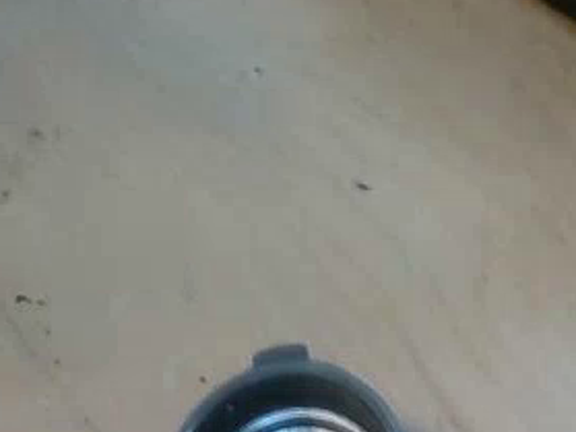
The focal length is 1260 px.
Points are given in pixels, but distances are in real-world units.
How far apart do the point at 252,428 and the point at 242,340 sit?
4.1 cm

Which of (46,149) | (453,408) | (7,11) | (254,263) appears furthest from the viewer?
(7,11)

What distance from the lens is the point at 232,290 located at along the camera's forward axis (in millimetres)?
356

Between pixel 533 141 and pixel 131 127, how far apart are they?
0.395 feet

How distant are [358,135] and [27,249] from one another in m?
0.10

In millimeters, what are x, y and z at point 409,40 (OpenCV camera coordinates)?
(37, -53, 388)

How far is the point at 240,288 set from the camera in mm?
356

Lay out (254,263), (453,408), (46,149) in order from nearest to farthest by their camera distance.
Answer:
(453,408)
(254,263)
(46,149)

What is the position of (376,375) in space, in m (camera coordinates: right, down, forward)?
(0.024, 0.043, 0.337)

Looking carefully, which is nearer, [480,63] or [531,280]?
[531,280]

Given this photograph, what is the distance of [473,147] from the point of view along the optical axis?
0.37 metres

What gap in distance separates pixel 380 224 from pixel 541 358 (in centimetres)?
5.9

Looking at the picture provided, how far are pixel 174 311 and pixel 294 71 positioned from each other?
0.09m

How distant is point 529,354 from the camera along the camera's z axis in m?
0.33

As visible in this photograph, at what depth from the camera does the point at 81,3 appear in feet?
1.36

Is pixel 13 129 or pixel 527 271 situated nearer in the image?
pixel 527 271

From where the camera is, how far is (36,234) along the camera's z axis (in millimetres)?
374

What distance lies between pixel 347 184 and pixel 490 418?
0.266 ft

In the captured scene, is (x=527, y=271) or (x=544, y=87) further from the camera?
(x=544, y=87)

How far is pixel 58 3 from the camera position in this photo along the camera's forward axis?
0.42 meters

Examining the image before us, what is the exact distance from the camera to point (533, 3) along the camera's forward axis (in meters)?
0.39

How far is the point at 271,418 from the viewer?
1.022 ft

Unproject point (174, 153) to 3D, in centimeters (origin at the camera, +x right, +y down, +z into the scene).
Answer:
(-3.4, -1.9, 38.1)
